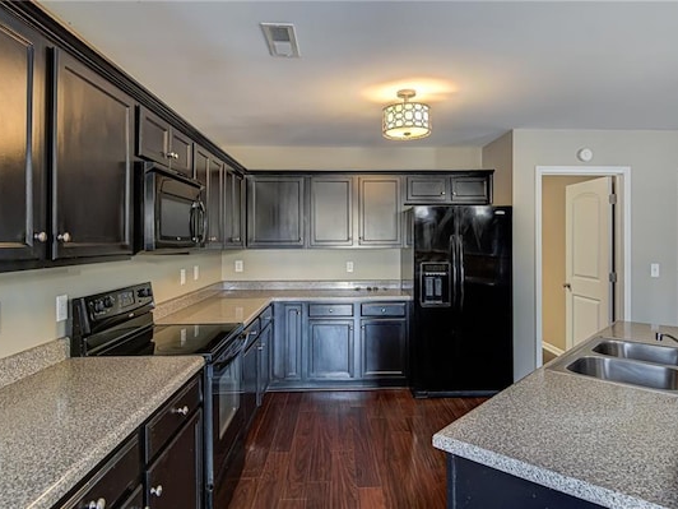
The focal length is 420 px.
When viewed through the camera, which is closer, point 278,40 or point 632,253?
point 278,40

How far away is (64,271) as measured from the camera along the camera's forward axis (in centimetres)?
199

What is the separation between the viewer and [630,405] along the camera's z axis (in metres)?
1.35

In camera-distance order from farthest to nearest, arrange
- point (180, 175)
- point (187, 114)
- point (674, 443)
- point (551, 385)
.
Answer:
point (187, 114), point (180, 175), point (551, 385), point (674, 443)

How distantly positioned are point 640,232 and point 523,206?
1154mm

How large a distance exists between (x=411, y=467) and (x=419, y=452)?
0.69ft

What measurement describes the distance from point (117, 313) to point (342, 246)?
240 centimetres

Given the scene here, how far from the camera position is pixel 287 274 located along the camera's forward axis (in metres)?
4.62

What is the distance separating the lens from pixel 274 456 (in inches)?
111

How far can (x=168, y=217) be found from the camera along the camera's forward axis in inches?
87.6

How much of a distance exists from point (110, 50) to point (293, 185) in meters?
2.20

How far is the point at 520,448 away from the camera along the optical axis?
3.55 ft

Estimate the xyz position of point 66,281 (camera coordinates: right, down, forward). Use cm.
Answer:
(-127, 13, 200)

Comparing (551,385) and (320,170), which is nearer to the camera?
(551,385)

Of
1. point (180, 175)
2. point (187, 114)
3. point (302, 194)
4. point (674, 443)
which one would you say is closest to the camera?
point (674, 443)

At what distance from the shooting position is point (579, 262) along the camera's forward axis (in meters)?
4.49

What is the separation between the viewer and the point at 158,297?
119 inches

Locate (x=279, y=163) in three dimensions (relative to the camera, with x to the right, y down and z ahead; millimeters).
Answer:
(-645, -989, 4610)

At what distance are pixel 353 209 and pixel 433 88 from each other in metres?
1.73

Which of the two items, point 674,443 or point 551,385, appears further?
point 551,385

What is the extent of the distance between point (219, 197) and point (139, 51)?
50.4 inches

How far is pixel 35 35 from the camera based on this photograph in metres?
1.34

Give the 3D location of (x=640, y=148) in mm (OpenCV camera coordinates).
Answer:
(2832, -993, 3864)
